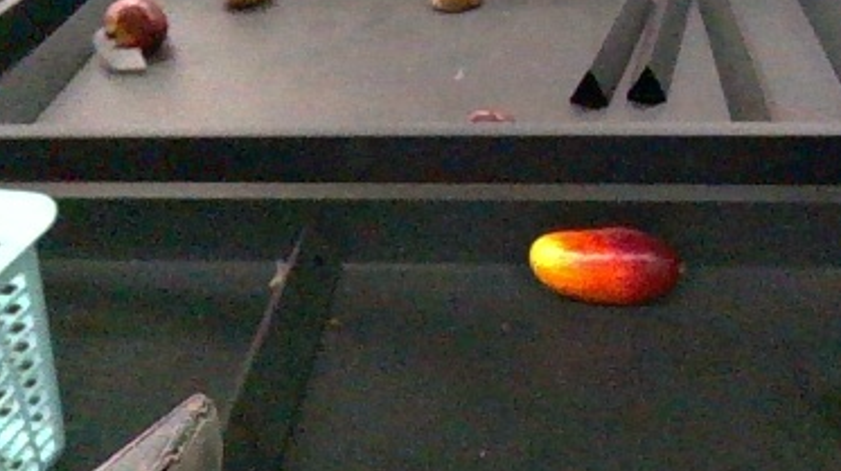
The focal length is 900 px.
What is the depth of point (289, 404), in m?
0.66
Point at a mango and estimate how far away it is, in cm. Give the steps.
Position in the image: (607, 267)
Opposite edges: (528, 258), (681, 270)
Size in pixels = √((681 - 528)² + (270 - 258)²) = 153 px
Real size ≈ 12.9 cm
Distance from the camera = focal length × real size / size in pixels = 900 × 12.9 / 153 = 75.9 cm
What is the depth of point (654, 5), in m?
1.32
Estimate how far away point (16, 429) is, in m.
0.55
